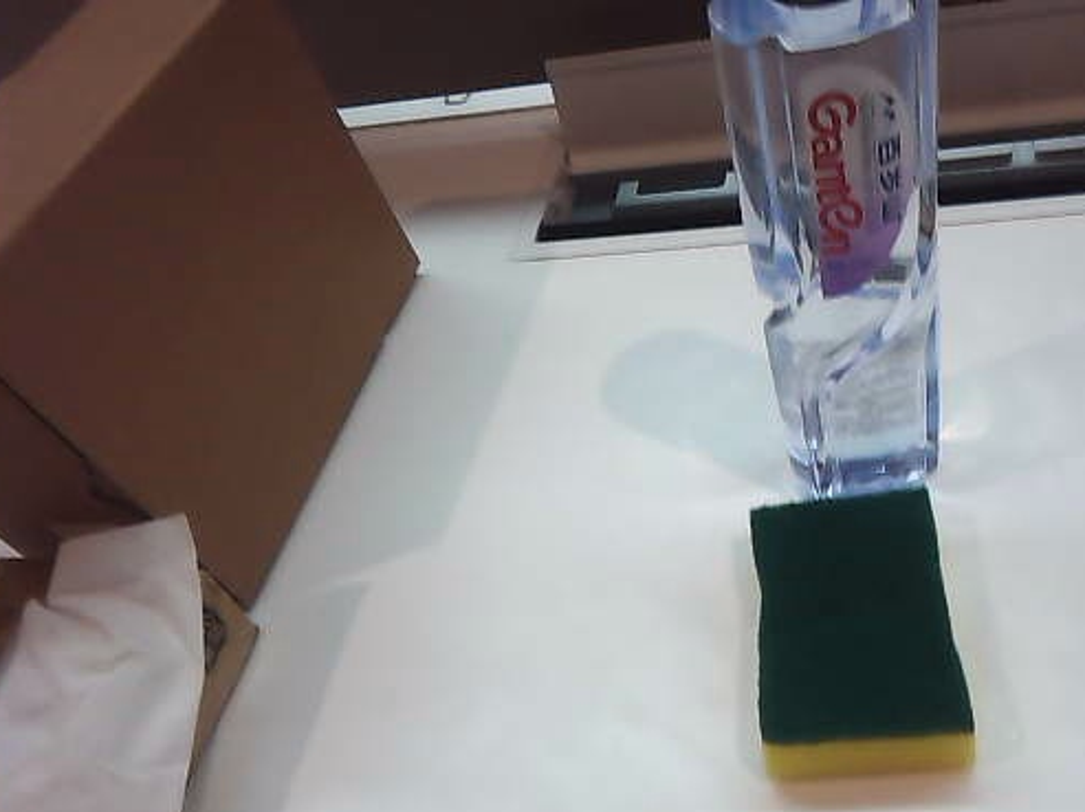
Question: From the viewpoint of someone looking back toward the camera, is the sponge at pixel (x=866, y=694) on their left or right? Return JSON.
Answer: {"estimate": "left"}

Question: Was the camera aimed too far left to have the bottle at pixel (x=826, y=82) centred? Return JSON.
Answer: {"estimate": "yes"}

